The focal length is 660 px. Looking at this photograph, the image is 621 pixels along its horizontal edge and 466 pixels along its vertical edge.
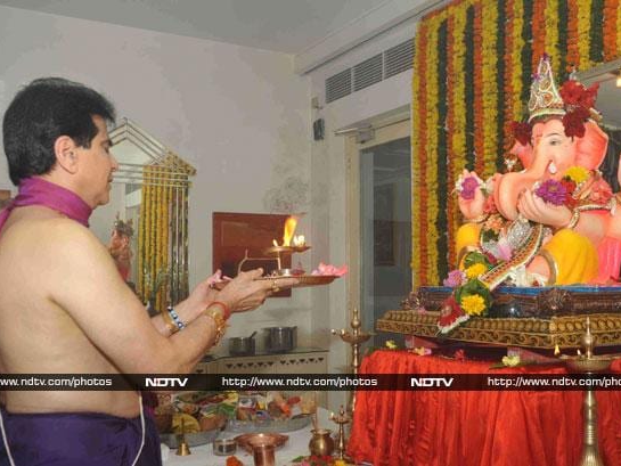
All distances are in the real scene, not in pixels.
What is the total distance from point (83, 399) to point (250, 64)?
555 centimetres

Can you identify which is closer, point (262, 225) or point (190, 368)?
point (190, 368)

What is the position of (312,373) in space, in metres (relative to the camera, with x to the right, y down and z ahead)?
(0.02, 1.37, 6.50)

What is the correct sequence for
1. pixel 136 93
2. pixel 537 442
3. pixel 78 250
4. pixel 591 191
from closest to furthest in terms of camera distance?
pixel 78 250 < pixel 537 442 < pixel 591 191 < pixel 136 93

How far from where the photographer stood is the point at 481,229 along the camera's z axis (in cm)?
366

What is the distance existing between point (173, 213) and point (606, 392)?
450 cm

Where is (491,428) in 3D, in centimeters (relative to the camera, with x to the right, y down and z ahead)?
(74, 81, 270)

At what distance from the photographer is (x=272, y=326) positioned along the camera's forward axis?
268 inches

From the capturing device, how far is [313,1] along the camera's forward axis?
18.5ft

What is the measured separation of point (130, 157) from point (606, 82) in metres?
4.16

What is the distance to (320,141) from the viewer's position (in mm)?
6959

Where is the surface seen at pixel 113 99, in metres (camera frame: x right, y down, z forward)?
(-1.79, -1.21, 6.14)

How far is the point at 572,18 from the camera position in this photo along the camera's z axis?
396 cm

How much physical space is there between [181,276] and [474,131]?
122 inches

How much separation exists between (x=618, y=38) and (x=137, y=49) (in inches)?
170

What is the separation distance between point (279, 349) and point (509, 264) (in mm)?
3646

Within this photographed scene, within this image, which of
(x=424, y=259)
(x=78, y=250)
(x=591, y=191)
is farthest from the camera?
(x=424, y=259)

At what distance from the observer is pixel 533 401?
265 centimetres

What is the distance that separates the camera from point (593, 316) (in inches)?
111

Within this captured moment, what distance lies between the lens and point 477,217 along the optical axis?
3717 mm

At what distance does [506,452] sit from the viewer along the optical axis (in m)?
2.60

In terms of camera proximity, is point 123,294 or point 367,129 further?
point 367,129
